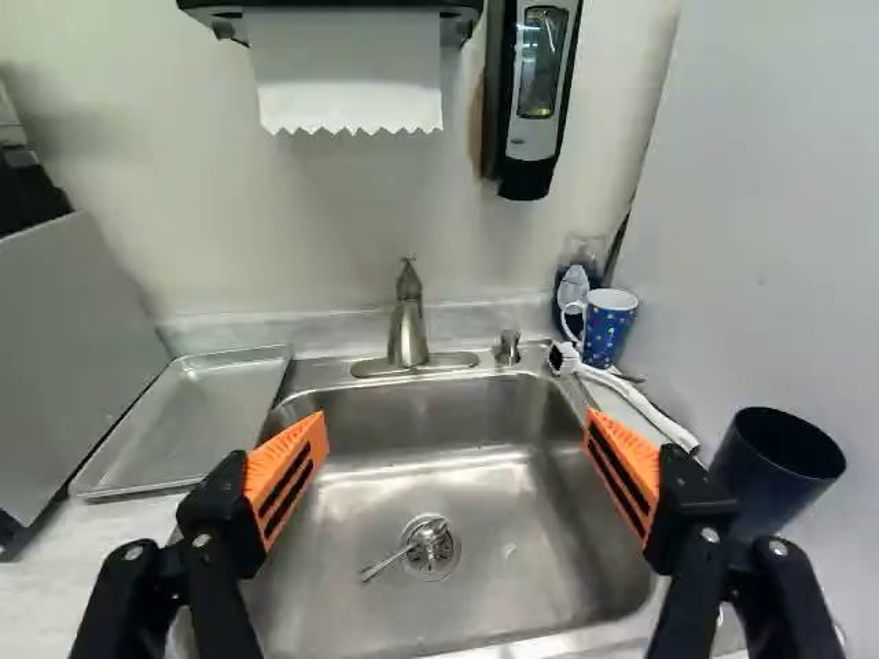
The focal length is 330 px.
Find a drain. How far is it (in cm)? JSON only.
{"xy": [431, 563], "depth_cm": 56.3}
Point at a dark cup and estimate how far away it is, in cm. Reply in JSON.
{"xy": [776, 470], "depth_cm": 27.5}
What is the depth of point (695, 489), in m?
0.113
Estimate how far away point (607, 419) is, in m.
0.159
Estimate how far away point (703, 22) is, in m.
0.411
